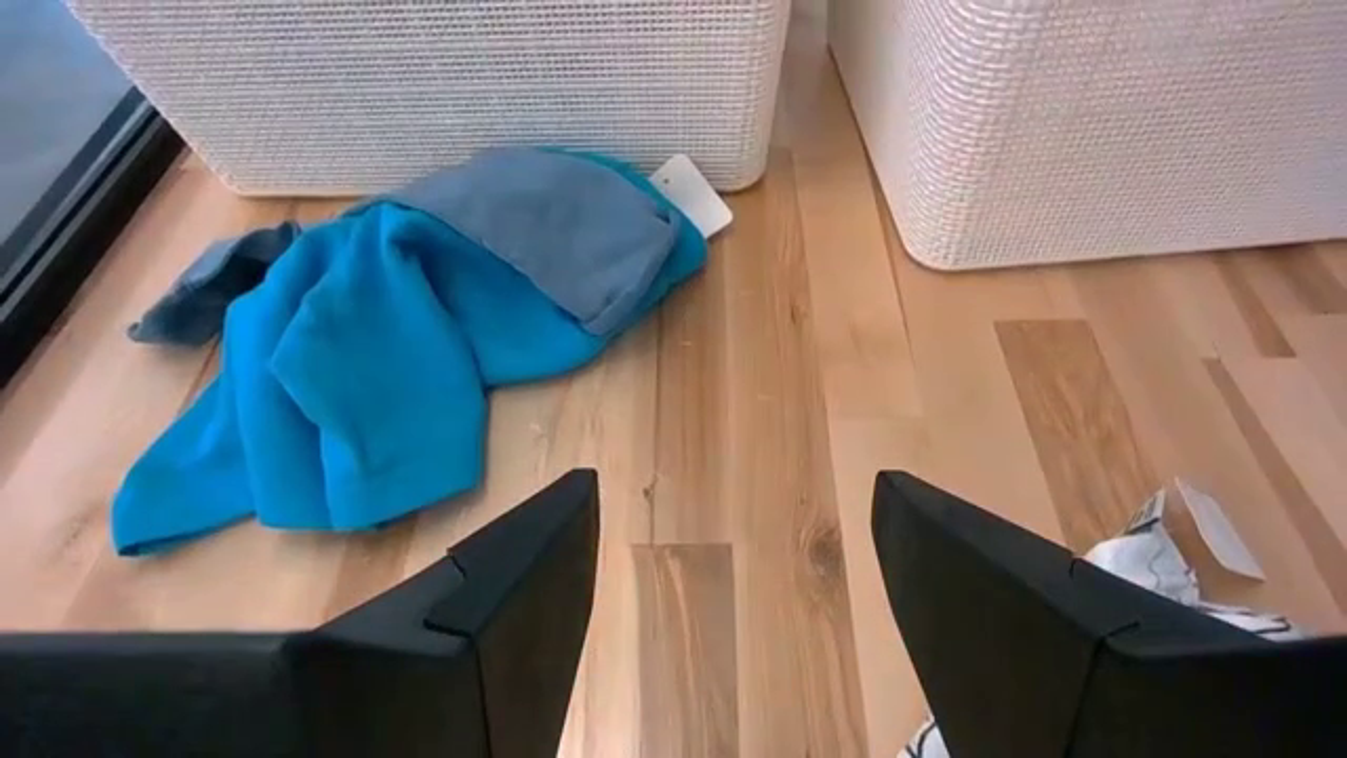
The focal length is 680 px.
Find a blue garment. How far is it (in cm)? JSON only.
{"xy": [337, 369], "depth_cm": 27.4}
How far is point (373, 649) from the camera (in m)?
0.043
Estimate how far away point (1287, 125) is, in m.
0.280
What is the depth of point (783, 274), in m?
0.360
